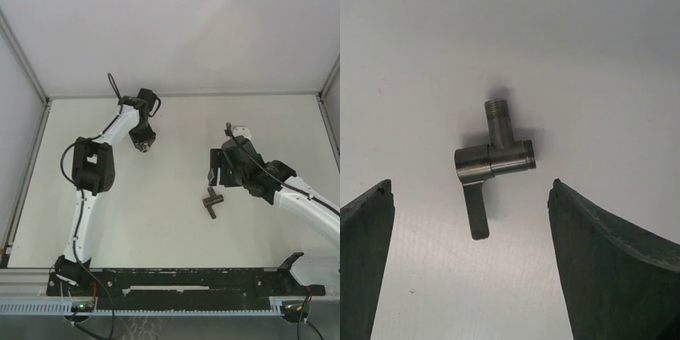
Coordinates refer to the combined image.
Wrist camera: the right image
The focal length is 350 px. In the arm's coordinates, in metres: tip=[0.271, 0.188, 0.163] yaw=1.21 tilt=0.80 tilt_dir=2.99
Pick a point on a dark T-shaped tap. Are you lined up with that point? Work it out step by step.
Dark T-shaped tap: pixel (494, 155)
Spot straight below the gripper: (507, 149)
Offset right in the image ~ -0.010 m
Offset up in the image ~ -0.005 m
Image right, in the arm's axes = (cos(yaw), sin(yaw)) = (cos(1.21), sin(1.21)) = (0.353, 0.936)
Image up, in the arm's axes = (-sin(yaw), cos(yaw)) = (-0.936, 0.353)
Move = offset right * image right + offset up * image up = -0.010 * (0.353, 0.936) + (-0.005) * (-0.936, 0.353) = (0.001, -0.011) m
New position = tip + move = (0.271, 0.188) + (0.001, -0.011) = (0.272, 0.177) m
Length of the move = sqrt(0.001**2 + (-0.011)**2) = 0.011 m
Lined up (within 0.02 m)? 0.011 < 0.02, so yes
